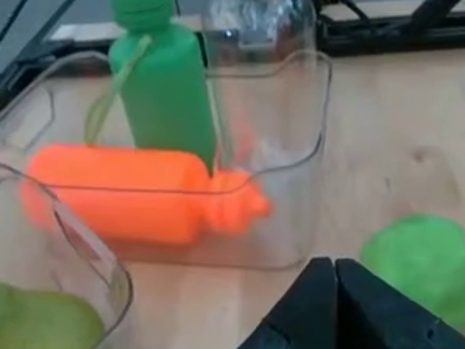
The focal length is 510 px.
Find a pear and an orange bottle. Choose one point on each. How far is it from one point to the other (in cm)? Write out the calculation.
Pear: pixel (27, 332), depth ≈ 26.7 cm
Orange bottle: pixel (145, 197), depth ≈ 36.6 cm
Offset across the image ≈ 7.9 cm
Depth offset = 36.6 − 26.7 = 9.9 cm
Distance = √(offset across the image² + depth offset²) = √(7.9² + 9.9²) = 12.7 cm
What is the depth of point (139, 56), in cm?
37.2
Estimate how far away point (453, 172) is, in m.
0.462
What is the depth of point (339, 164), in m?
0.484
